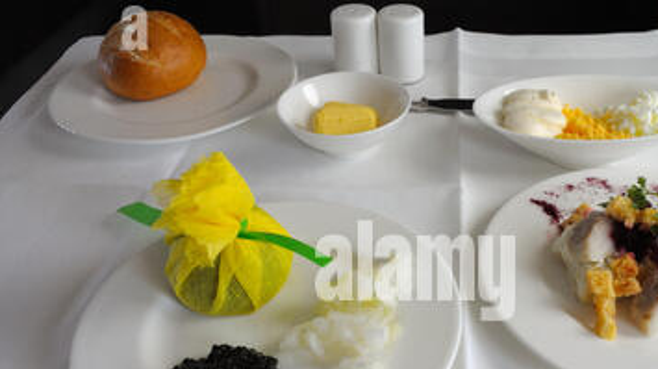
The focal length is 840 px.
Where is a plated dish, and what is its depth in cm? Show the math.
Position in the image: (253, 340)
Edge pixels: (78, 332), (456, 343)
Apparent size = sqrt((456 - 78)^2 + (343 - 332)^2) = 378 px
Physical size ≈ 19.1 cm
Depth = focal length * physical size / apparent size = 840 * 19.1 / 378 = 42.4 cm
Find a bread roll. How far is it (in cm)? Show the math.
Position in the image: (154, 62)
Edge pixels: (102, 75), (204, 45)
Apparent size = sqrt((204 - 102)^2 + (75 - 45)^2) = 106 px
Physical size ≈ 8.0 cm
Depth = focal length * physical size / apparent size = 840 * 8.0 / 106 = 63.4 cm
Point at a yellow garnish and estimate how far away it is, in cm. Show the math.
Position in the image: (217, 241)
Edge pixels: (191, 169), (247, 312)
Apparent size = sqrt((247 - 191)^2 + (312 - 169)^2) = 154 px
Physical size ≈ 8.2 cm
Depth = focal length * physical size / apparent size = 840 * 8.2 / 154 = 44.7 cm
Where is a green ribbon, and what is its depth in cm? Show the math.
Position in the image: (253, 236)
Edge pixels: (121, 208), (330, 258)
Apparent size = sqrt((330 - 121)^2 + (258 - 208)^2) = 215 px
Physical size ≈ 11.9 cm
Depth = focal length * physical size / apparent size = 840 * 11.9 / 215 = 46.5 cm
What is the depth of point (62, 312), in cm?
47.6
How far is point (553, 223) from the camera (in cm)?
51.8
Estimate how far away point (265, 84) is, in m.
0.666
